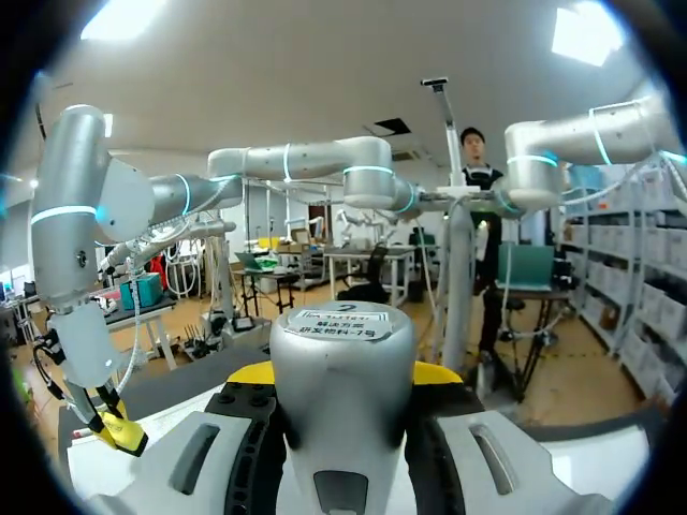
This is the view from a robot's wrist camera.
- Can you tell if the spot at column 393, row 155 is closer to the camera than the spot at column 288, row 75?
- no
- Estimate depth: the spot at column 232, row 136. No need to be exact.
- 9 feet
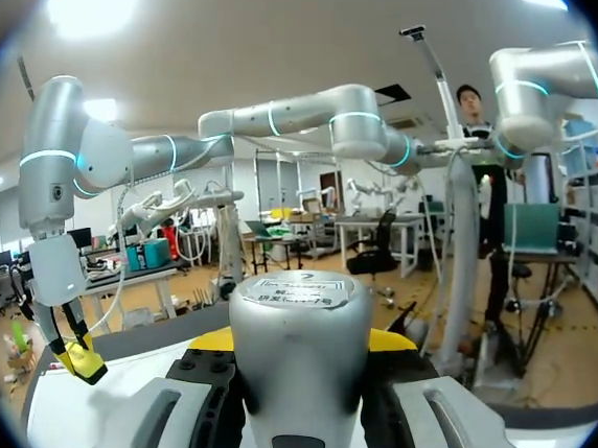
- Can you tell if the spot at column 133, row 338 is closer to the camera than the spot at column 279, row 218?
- yes
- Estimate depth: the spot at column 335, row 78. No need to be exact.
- 8 feet
